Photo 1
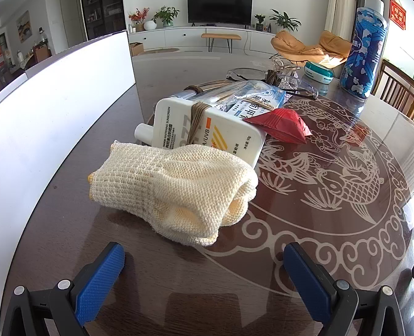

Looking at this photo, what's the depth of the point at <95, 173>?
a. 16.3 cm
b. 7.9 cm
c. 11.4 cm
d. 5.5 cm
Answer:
c.
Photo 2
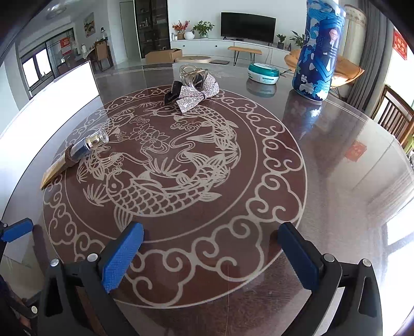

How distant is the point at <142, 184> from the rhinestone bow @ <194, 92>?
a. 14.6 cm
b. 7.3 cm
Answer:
a.
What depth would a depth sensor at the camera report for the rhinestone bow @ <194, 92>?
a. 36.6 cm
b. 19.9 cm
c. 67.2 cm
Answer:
b.
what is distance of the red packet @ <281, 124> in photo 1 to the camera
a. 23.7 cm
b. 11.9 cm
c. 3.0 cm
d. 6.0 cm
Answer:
b.
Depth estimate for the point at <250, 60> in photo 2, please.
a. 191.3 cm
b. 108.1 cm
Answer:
a.
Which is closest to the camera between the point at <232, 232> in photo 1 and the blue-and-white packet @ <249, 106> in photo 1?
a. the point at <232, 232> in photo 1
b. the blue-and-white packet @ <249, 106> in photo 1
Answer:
a.
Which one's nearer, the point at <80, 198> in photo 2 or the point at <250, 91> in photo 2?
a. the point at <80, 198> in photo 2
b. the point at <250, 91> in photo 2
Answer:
a.
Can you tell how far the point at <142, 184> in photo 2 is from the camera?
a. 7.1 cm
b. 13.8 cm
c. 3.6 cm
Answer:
b.
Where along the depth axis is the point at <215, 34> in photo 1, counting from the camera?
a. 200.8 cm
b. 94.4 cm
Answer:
a.
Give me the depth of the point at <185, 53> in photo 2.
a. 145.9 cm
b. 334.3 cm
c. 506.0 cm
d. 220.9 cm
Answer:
d.
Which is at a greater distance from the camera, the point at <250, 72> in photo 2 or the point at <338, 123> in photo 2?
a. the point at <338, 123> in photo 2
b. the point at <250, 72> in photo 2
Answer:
b.
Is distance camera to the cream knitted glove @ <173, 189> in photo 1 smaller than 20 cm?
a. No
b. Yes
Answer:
b.
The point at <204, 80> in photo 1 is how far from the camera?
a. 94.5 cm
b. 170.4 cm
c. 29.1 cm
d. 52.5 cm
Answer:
c.
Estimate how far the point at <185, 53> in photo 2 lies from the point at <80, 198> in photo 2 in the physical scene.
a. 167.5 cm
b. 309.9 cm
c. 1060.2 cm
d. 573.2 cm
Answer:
b.
